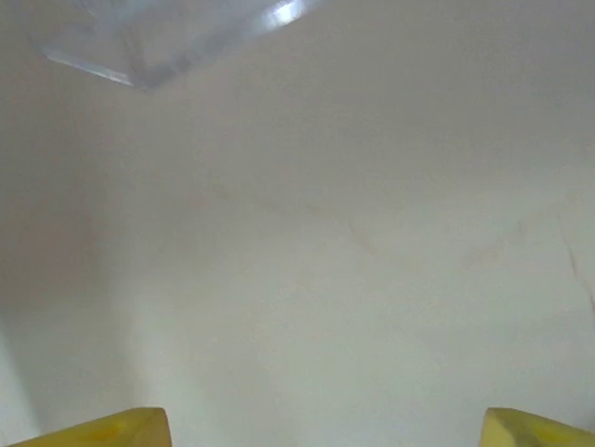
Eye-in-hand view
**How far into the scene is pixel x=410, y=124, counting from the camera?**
roughly 0.178 m

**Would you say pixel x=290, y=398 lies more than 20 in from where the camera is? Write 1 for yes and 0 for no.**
0

